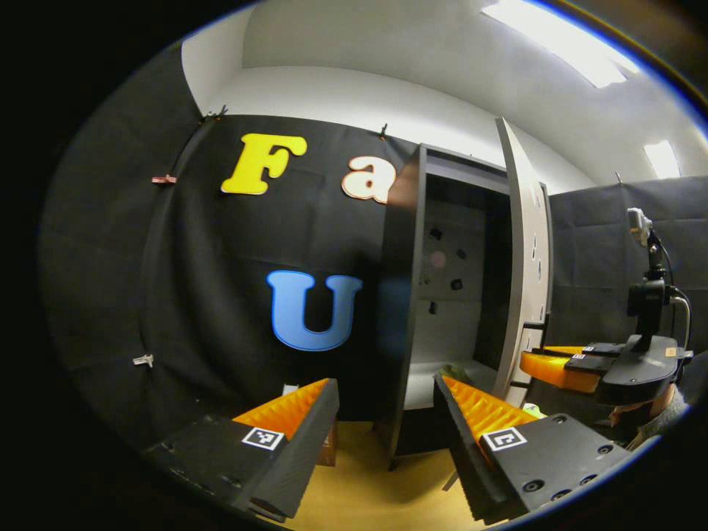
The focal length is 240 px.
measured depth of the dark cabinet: 48 centimeters
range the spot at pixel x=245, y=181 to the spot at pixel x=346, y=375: 89 centimeters
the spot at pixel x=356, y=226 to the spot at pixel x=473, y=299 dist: 52 centimeters
